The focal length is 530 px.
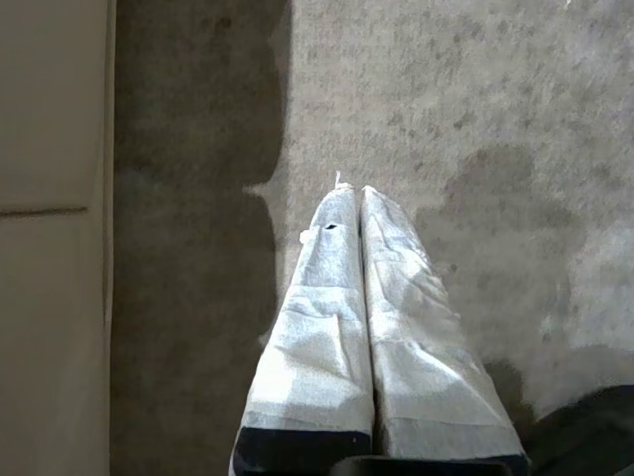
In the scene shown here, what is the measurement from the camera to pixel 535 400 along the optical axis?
1.845 feet

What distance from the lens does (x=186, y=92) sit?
532 millimetres

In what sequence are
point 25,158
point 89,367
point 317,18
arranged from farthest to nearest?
1. point 317,18
2. point 89,367
3. point 25,158

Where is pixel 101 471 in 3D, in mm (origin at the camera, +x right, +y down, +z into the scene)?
(-157, 170, 382)

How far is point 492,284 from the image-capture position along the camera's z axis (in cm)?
55.3

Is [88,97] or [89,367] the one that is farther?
[89,367]

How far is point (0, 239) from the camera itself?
9.99 inches

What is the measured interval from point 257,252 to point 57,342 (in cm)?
25.6

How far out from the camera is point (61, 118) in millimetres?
299

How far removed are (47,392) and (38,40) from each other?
192 millimetres

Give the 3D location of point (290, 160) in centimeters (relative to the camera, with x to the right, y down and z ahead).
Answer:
(-2.8, -7.8, 53.9)

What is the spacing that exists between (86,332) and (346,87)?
1.105 ft

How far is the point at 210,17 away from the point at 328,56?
125 millimetres

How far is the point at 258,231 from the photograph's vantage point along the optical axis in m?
0.544

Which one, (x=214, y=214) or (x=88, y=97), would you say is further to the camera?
(x=214, y=214)

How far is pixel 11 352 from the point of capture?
0.258 meters

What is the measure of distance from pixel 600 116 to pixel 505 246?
16.2 cm

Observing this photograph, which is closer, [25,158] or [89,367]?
[25,158]

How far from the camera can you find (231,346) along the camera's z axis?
554 millimetres

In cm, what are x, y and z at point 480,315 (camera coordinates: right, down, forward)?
(16.9, 8.0, 55.5)

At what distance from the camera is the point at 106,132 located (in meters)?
0.382

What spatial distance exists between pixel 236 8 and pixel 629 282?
492 millimetres

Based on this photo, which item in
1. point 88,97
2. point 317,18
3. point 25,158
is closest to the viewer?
point 25,158
